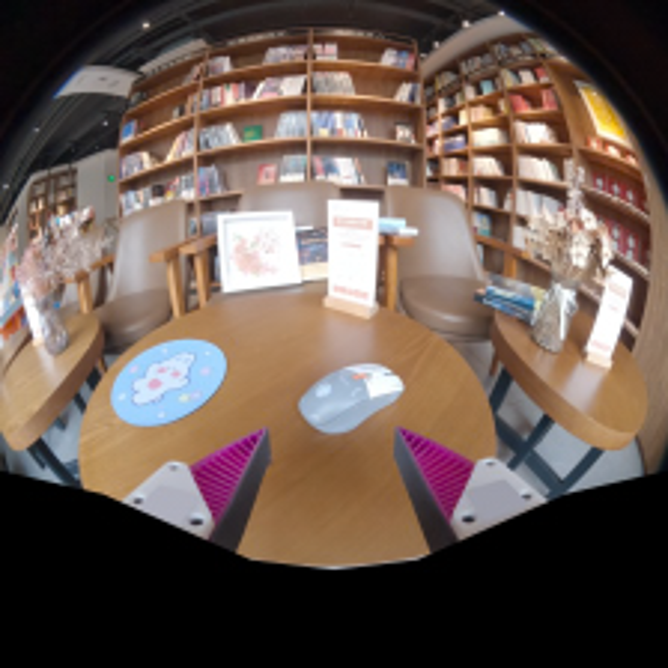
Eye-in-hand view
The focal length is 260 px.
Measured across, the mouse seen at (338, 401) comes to 2.5 in.
